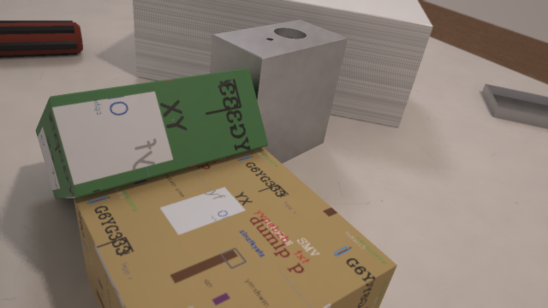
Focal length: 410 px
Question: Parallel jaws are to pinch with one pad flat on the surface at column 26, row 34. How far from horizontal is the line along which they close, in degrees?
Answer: 22

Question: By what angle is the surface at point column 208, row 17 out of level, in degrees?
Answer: 90

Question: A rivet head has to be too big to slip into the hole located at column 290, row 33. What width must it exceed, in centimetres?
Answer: 1.9

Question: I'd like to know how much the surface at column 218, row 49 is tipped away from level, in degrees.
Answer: 90

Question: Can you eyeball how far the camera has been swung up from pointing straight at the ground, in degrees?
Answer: 57

